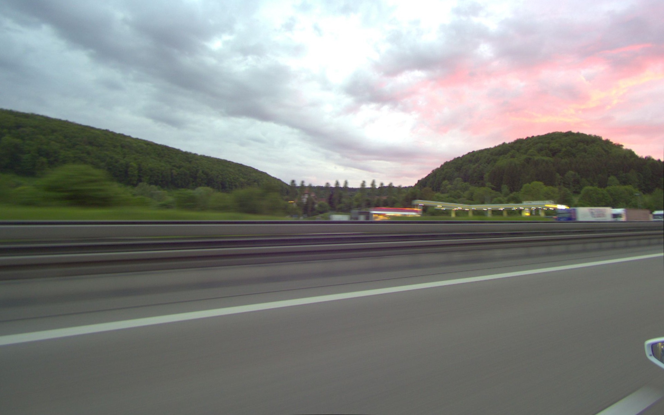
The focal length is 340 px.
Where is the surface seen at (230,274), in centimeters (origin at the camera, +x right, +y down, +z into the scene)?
(-225, 133, 735)

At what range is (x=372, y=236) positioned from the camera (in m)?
11.0

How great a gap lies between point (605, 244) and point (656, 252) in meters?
2.93

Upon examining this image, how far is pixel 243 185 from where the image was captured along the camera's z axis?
226 feet

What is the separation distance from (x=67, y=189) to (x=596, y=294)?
51277mm

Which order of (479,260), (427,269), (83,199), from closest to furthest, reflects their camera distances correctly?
1. (427,269)
2. (479,260)
3. (83,199)

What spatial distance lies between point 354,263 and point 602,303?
4.68 m

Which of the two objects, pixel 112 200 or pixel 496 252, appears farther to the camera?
pixel 112 200

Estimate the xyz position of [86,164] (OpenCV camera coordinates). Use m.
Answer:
(-32.67, -5.70, 44.79)

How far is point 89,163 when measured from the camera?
1778 inches

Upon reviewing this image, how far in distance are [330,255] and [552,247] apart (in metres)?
11.3

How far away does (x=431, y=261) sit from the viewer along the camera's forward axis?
9477 millimetres

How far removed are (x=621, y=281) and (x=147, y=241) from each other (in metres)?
10.8

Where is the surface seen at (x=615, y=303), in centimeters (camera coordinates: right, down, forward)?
(480, 154, 581)

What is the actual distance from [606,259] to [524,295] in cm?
751

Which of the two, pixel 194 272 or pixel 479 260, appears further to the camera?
pixel 479 260

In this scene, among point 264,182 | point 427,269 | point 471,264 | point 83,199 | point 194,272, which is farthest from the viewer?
point 264,182

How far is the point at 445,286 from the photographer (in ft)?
22.1

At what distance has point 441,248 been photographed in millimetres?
9046

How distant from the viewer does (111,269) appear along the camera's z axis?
523cm

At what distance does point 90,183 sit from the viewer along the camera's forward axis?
140ft

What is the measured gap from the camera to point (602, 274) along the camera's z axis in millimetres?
8573

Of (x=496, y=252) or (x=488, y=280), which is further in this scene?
(x=496, y=252)
